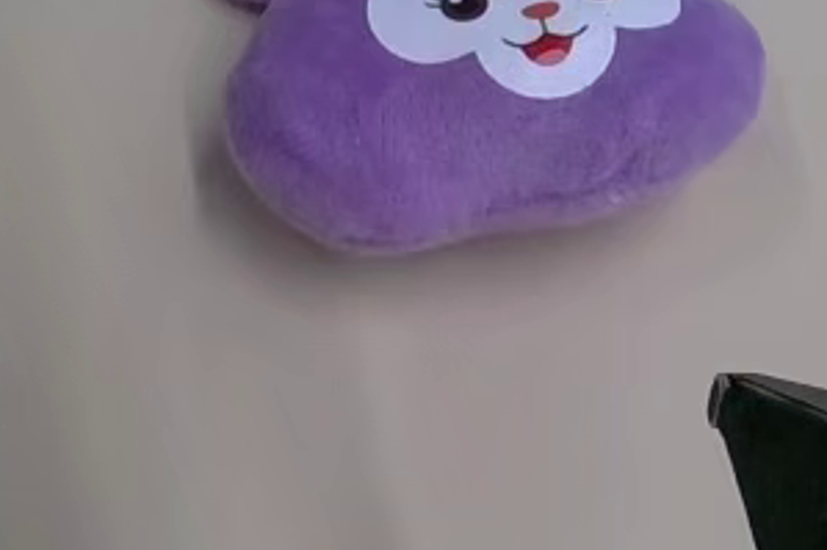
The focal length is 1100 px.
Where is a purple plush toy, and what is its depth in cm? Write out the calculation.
Position in the image: (460, 70)
Edges: (236, 69), (762, 69)
Apparent size = 762 − 236 = 526 px
Physical size ≈ 9.9 cm
Distance = focal length × physical size / apparent size = 1100 × 9.9 / 526 = 20.7 cm
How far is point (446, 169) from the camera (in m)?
0.19
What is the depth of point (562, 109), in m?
0.19
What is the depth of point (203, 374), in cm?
20.8
